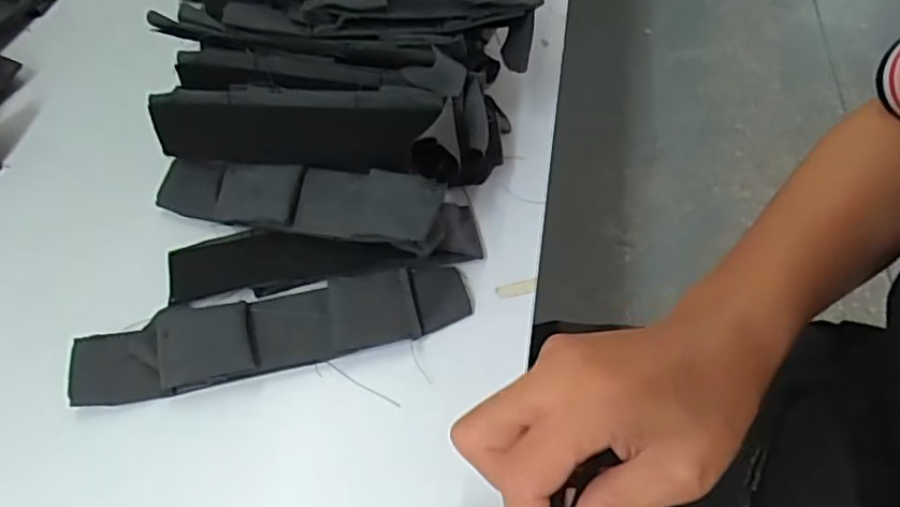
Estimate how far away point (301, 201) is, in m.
0.395
